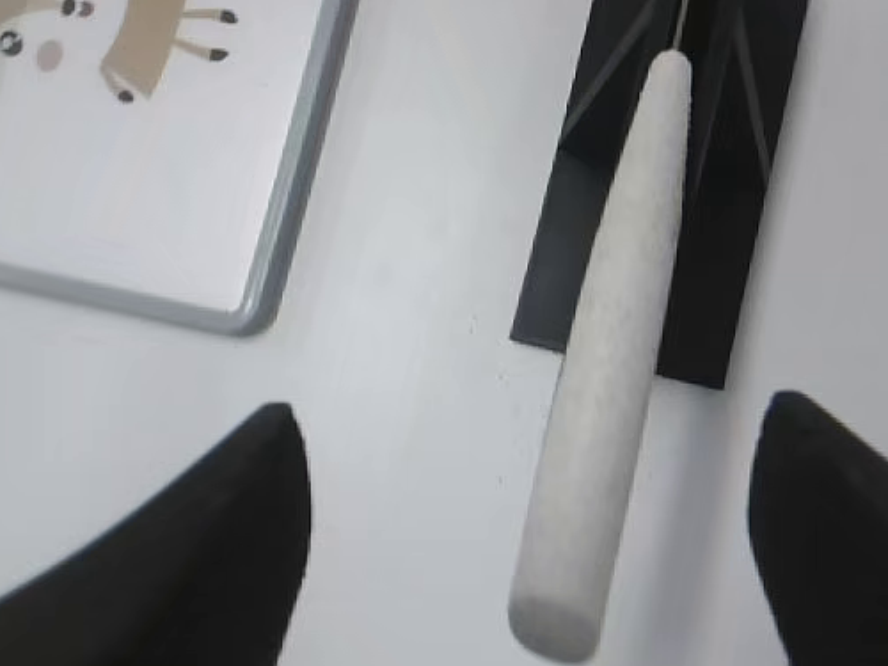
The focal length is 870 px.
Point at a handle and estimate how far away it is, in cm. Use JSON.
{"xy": [579, 501], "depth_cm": 16.5}
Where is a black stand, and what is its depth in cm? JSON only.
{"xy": [725, 194], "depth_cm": 31.1}
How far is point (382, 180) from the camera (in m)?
0.328
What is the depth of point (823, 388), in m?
0.307
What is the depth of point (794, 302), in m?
0.312
